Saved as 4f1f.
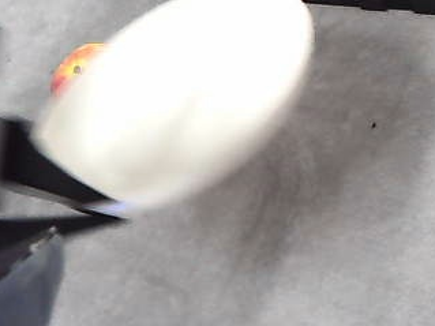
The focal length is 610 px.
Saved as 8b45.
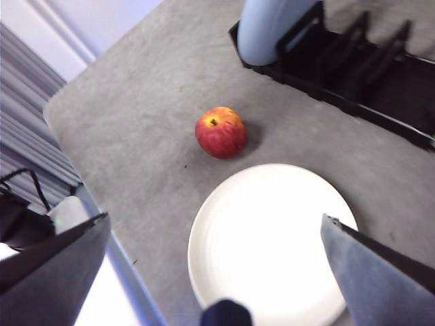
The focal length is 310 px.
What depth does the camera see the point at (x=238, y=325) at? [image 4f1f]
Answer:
43.3 cm
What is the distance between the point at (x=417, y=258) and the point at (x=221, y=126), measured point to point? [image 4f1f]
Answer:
16.0 cm
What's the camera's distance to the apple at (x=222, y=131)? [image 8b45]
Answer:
42.3 cm
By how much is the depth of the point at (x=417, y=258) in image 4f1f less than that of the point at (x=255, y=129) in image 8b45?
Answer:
8.3 cm
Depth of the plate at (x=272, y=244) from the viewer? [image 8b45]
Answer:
37.5 cm
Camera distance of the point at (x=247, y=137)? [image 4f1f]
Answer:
35.0 cm
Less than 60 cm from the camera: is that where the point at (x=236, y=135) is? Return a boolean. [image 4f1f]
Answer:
True
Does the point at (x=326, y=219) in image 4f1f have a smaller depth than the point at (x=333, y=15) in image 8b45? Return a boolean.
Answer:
True
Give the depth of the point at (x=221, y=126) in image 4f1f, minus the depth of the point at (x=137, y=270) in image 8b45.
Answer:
-7.2 cm
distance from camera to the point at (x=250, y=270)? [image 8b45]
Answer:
36.6 cm
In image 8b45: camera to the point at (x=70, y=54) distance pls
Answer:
126.9 cm
